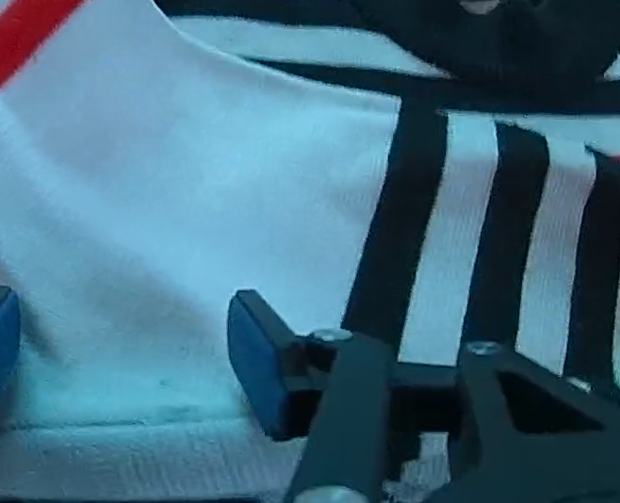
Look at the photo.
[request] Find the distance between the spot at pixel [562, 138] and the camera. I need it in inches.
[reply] ~10.6 inches
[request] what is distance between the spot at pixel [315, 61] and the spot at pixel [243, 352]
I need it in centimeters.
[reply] ~16.0 centimeters
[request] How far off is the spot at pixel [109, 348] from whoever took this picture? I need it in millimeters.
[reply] ~173 millimeters
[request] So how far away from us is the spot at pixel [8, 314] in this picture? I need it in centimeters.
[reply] ~13.1 centimeters
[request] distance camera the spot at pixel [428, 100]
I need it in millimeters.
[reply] ~267 millimeters
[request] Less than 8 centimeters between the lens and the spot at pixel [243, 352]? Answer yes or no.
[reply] no
